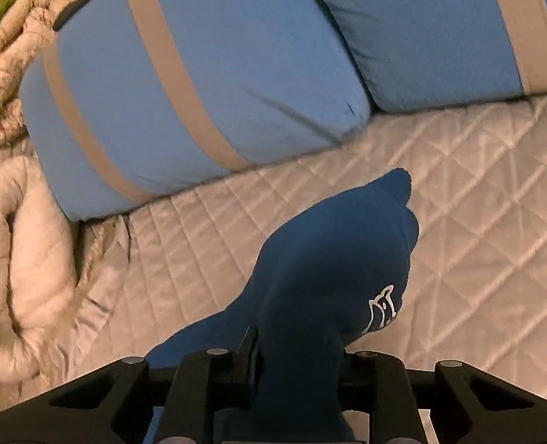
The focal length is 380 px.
What's the range from the camera to the surface at (427, 256)? Roughly is fine. Answer: 11 inches
distance from camera to the bed at (528, 204)? Roughly is fine. Answer: 10 inches
Range to the surface at (220, 366)? Roughly is fine. Answer: 4 inches
Is the surface at (30, 115) in excess of 10 inches from the lens? Answer: yes
Give the depth of the surface at (536, 260) relative to the camera. Roughly is fine. Answer: 9 inches
Which has the larger depth value, the surface at (507, 184) or the surface at (32, 42)? Answer: the surface at (32, 42)
Please give distance of the bed at (528, 204) from the surface at (30, 115). Roughly is fine. Answer: 28 inches
